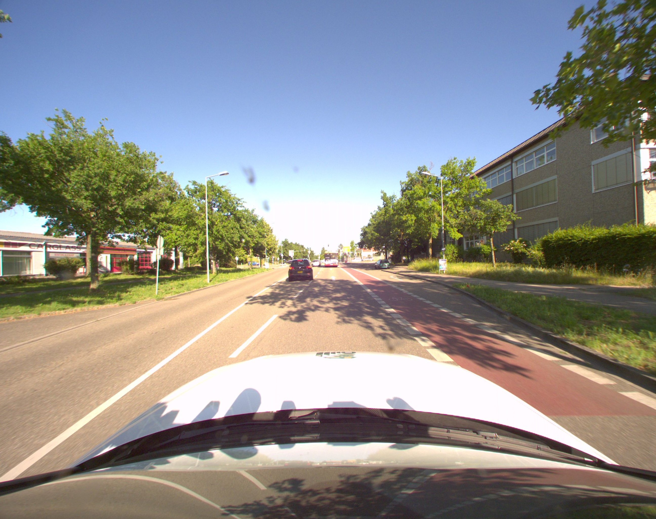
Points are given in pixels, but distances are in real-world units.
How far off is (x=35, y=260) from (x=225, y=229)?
21.8 meters

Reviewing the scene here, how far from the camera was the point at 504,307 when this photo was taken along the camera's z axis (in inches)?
272

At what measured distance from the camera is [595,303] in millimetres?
6740

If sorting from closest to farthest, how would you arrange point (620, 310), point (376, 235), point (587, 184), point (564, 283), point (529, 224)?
1. point (620, 310)
2. point (564, 283)
3. point (587, 184)
4. point (529, 224)
5. point (376, 235)

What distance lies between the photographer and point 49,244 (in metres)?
27.5

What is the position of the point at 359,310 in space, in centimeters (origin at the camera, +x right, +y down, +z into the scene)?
(81, 157, 747)

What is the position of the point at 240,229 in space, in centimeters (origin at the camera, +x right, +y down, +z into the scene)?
(-1018, -312, 2724)

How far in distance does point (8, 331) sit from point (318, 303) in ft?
27.1

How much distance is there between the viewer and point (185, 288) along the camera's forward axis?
14286 millimetres

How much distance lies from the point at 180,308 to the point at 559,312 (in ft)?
37.8

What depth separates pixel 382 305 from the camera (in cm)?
824

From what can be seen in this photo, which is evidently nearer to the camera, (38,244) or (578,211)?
(578,211)

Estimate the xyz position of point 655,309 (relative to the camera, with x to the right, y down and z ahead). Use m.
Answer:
(7.95, 1.24, 6.04)

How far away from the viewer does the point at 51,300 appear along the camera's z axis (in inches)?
387

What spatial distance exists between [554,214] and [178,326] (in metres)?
29.5

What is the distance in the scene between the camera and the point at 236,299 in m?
10.6

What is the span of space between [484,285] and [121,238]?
94.5 ft

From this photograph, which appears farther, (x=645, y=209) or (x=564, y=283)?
(x=645, y=209)

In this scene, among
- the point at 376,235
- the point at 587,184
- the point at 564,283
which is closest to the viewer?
the point at 564,283

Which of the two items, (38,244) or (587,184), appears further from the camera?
(38,244)

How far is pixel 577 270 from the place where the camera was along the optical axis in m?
12.5

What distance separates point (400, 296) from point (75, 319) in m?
11.2

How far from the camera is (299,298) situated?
32.5 ft
